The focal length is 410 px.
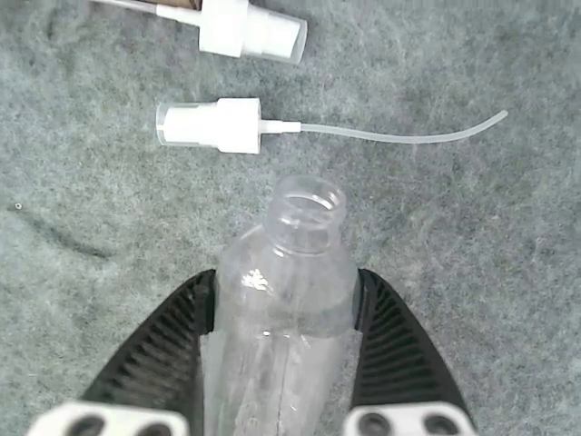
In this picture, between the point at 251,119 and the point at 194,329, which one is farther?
the point at 251,119

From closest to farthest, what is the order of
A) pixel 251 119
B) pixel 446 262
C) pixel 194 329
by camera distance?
1. pixel 194 329
2. pixel 251 119
3. pixel 446 262

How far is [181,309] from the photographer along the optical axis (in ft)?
0.364

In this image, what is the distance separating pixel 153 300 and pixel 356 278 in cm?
11.3

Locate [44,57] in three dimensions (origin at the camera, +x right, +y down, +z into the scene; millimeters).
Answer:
(-111, -70, 178)

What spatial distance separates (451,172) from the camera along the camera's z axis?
20.1cm

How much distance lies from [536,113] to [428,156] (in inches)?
2.23

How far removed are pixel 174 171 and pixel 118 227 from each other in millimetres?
38

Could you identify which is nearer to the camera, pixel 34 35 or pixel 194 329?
pixel 194 329

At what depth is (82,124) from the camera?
0.185 meters

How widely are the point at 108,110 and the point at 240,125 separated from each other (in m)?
0.063

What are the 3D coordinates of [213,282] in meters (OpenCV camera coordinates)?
(-0.027, 0.020, 0.129)

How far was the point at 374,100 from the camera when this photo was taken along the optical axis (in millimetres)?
193

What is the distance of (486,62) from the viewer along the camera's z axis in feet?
0.635

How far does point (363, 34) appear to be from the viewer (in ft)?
0.617

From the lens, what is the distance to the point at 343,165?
0.198m

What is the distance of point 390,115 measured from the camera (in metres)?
0.195

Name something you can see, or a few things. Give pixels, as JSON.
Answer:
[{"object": "uncapped bottle", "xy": [282, 341]}]
